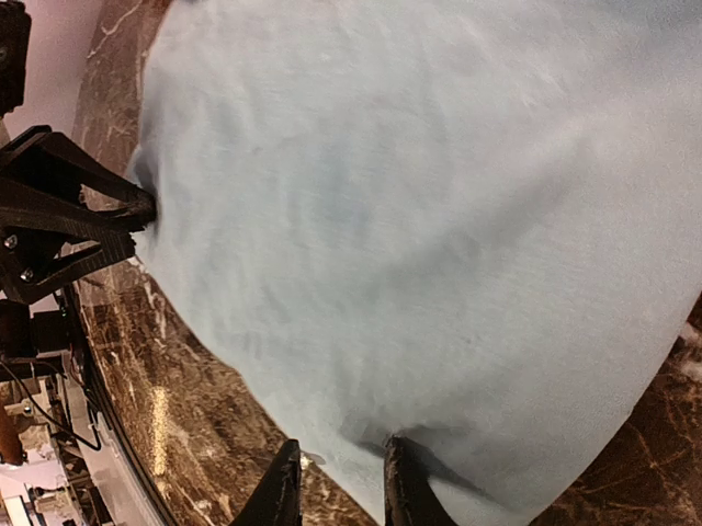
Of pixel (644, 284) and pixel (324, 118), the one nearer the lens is pixel (644, 284).
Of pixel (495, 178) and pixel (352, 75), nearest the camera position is pixel (495, 178).
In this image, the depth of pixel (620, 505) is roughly 6.2 cm.
